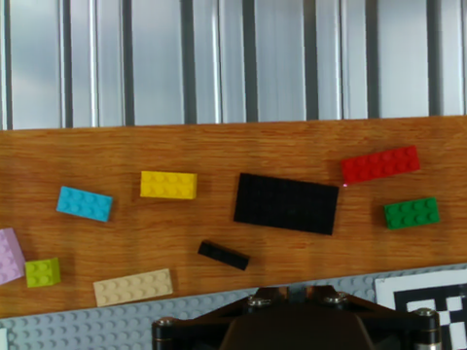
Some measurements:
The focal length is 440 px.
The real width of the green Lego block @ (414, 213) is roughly 15 mm.
